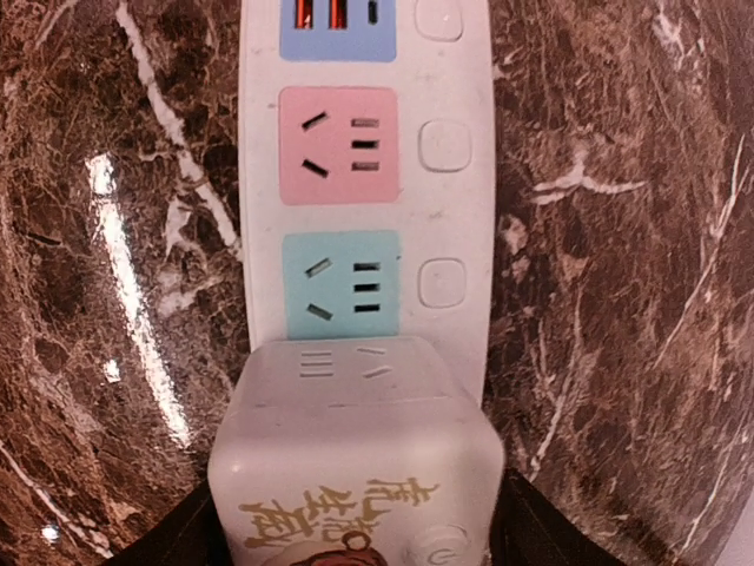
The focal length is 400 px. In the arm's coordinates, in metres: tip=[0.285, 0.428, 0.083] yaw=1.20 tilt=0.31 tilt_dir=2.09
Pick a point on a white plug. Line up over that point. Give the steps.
White plug: pixel (355, 453)
Going straight down, the gripper lands at: (367, 489)
Error right in the picture ≈ -0.006 m
Error up in the picture ≈ 0.028 m
Picture right, in the arm's axes = (cos(yaw), sin(yaw)) = (cos(1.20), sin(1.20)) = (0.362, 0.932)
Picture up, in the arm's axes = (-sin(yaw), cos(yaw)) = (-0.932, 0.362)
Move = error right · picture right + error up · picture up = -0.006 · (0.362, 0.932) + 0.028 · (-0.932, 0.362) = (-0.028, 0.005) m
New position = tip + move = (0.285, 0.428) + (-0.028, 0.005) = (0.257, 0.433) m
Distance to move = √((-0.028)² + 0.005²) = 0.028 m
Already lined up (within 0.02 m)? 0.028 ≥ 0.02, so no
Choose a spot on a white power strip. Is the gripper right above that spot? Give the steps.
White power strip: pixel (368, 135)
Going straight down, the gripper lands at: (367, 489)
Error right in the picture ≈ 0.008 m
Error up in the picture ≈ 0.089 m
Picture right, in the arm's axes = (cos(yaw), sin(yaw)) = (cos(1.20), sin(1.20)) = (0.362, 0.932)
Picture up, in the arm's axes = (-sin(yaw), cos(yaw)) = (-0.932, 0.362)
Move = error right · picture right + error up · picture up = 0.008 · (0.362, 0.932) + 0.089 · (-0.932, 0.362) = (-0.080, 0.040) m
New position = tip + move = (0.285, 0.428) + (-0.080, 0.040) = (0.205, 0.468) m
Distance to move = √((-0.080)² + 0.040²) = 0.089 m
Lined up (within 0.02 m)? 0.089 ≥ 0.02, so no
